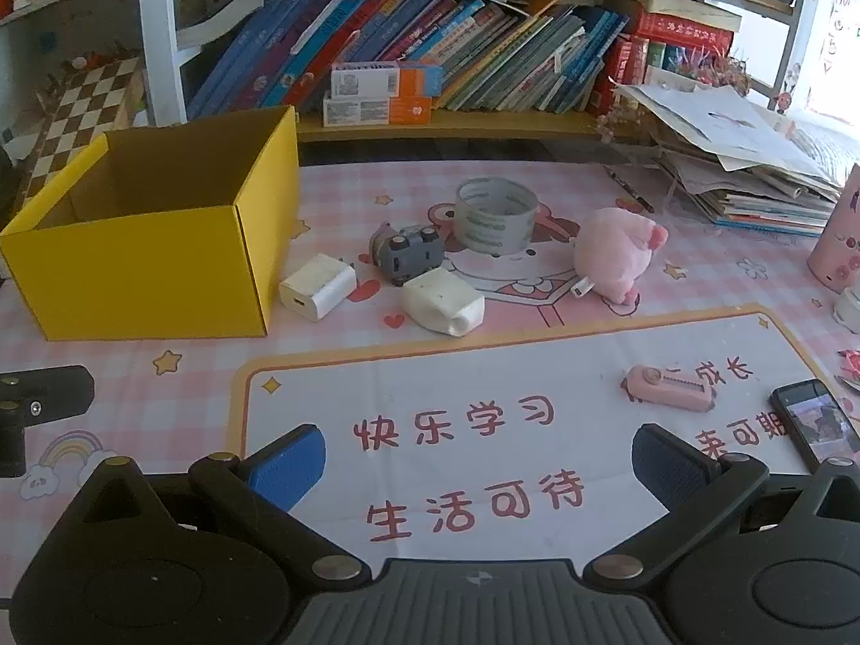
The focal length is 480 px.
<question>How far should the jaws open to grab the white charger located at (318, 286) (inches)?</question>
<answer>It's about 2.4 in across.</answer>
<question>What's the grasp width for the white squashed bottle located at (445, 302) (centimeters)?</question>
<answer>Approximately 6.3 cm.</answer>
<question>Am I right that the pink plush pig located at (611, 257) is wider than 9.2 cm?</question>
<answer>no</answer>
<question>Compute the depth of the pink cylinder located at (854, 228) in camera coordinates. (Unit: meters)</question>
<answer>Maybe 0.447 m.</answer>
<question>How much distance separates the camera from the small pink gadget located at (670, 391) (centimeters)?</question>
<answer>33.2 cm from the camera.</answer>
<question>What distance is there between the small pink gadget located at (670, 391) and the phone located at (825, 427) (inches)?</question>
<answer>Just about 6.2 in.</answer>
